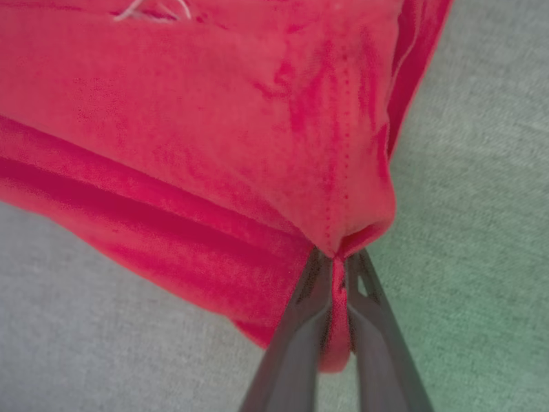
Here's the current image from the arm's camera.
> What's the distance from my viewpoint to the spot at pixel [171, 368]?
roughly 0.132 meters
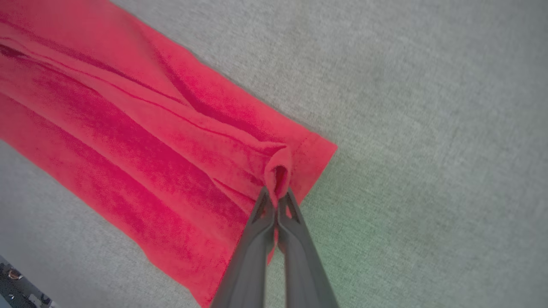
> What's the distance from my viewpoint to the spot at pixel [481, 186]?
roughly 0.125 meters
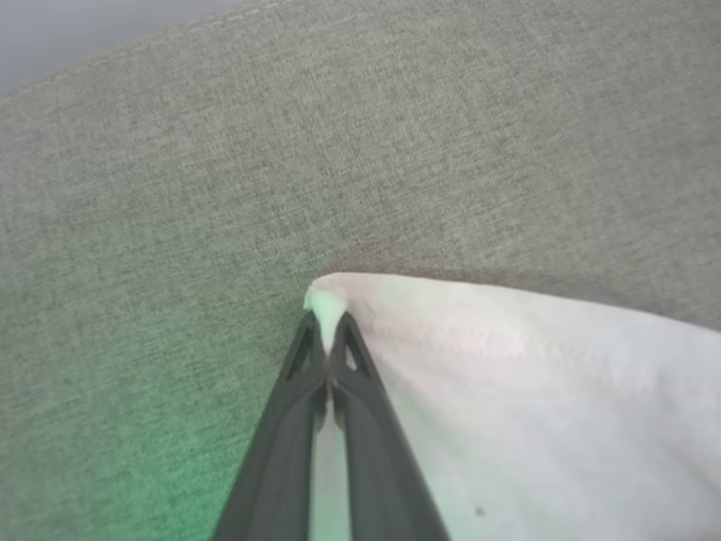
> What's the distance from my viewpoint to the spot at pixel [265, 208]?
roughly 0.103 meters
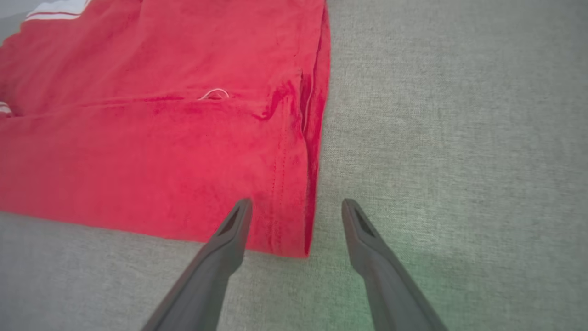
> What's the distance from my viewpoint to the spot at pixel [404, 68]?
roughly 0.155 meters
